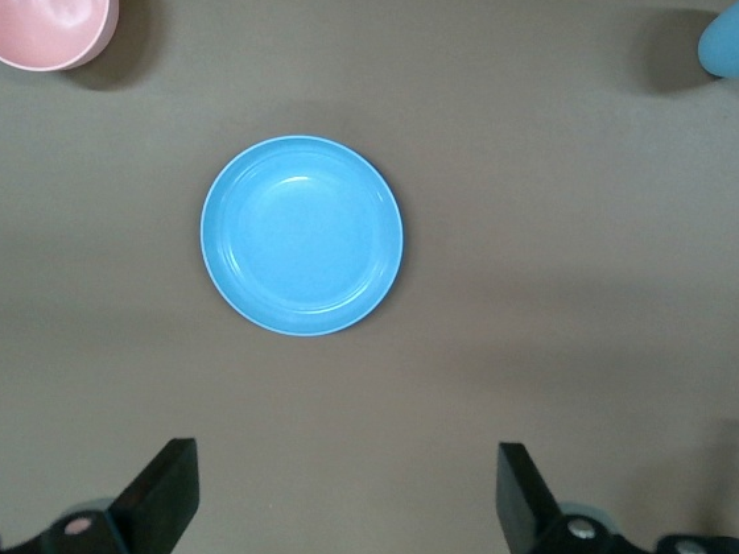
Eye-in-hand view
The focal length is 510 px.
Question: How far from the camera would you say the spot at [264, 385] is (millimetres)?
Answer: 562

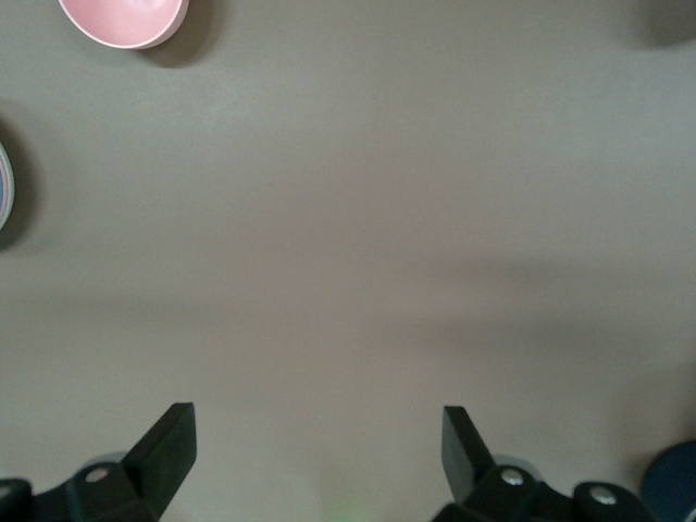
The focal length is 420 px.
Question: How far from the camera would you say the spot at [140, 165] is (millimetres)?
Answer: 513

